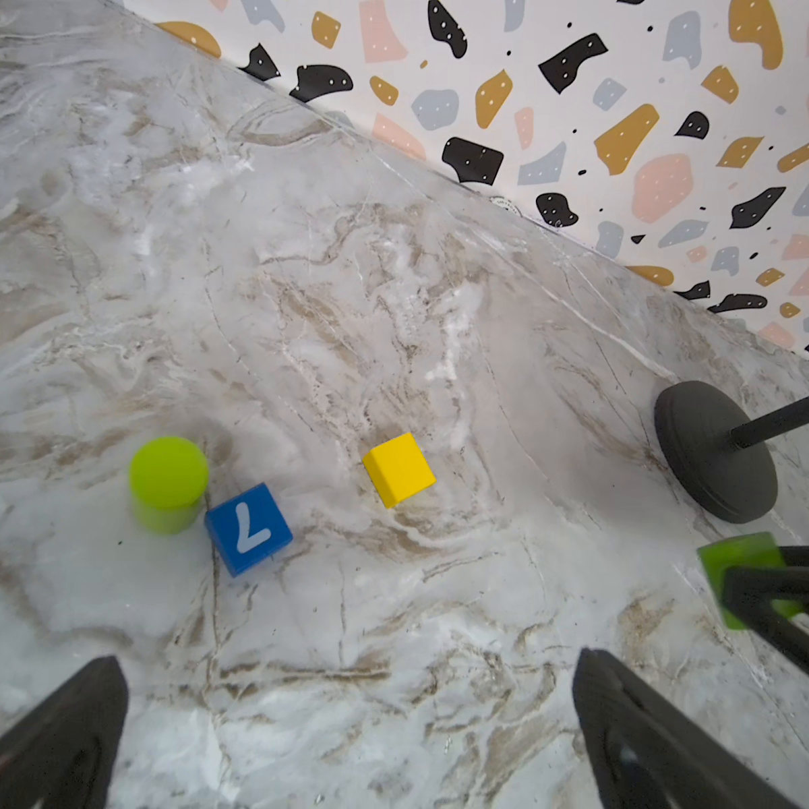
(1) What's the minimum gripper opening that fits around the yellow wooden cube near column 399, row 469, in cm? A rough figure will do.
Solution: That'd be about 3 cm.
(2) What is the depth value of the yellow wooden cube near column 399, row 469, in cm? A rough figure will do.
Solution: The yellow wooden cube near column 399, row 469 sits about 25 cm away.
